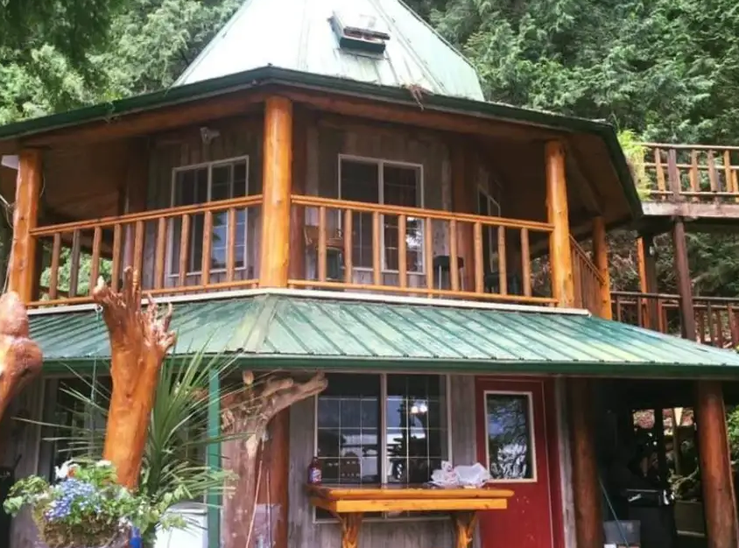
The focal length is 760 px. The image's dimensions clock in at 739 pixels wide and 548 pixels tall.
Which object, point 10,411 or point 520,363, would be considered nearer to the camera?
point 520,363

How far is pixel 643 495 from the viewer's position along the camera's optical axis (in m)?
10.5

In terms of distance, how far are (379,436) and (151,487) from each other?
173 inches

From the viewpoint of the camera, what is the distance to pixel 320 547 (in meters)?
7.89

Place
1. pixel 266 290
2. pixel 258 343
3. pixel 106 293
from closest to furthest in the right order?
pixel 106 293
pixel 258 343
pixel 266 290

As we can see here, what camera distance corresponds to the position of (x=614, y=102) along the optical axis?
1985cm

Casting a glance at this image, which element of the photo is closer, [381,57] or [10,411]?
[10,411]

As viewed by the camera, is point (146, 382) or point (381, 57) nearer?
point (146, 382)

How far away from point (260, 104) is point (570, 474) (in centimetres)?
572

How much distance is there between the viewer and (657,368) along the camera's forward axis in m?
7.37

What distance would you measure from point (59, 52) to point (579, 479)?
794cm

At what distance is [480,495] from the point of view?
24.1 feet

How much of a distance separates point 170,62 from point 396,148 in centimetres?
1254

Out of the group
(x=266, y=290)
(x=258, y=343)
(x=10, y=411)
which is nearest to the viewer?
(x=258, y=343)

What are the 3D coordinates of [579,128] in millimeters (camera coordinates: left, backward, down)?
(-2383, -8690, -1660)

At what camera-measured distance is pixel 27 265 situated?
8554mm

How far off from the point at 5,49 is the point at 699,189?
1181 cm

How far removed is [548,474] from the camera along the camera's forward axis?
9286 mm

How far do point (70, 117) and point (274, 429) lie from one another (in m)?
4.05

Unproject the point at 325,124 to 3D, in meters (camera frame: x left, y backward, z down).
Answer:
(0.55, -9.27, -1.84)

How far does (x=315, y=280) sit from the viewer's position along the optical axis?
8.59 meters

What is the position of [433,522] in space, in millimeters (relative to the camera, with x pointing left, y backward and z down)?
(-705, -8429, 2733)

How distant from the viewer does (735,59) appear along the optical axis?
20838 mm
